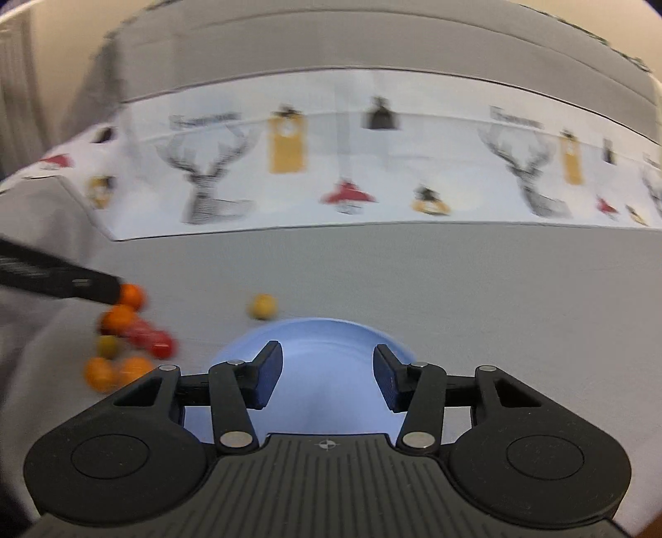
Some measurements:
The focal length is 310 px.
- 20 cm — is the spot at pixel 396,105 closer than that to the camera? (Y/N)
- N.
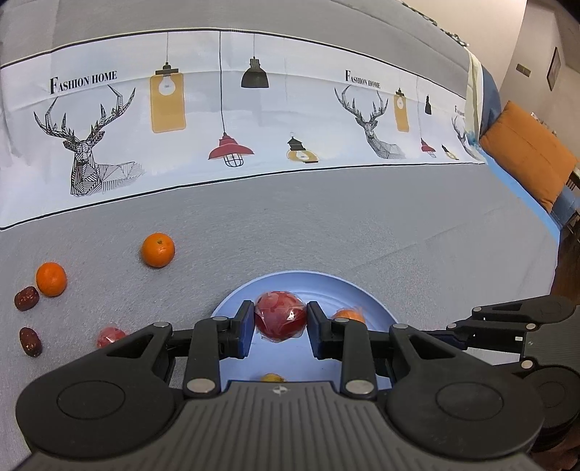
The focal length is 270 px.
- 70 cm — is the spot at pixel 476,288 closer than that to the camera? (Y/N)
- Y.
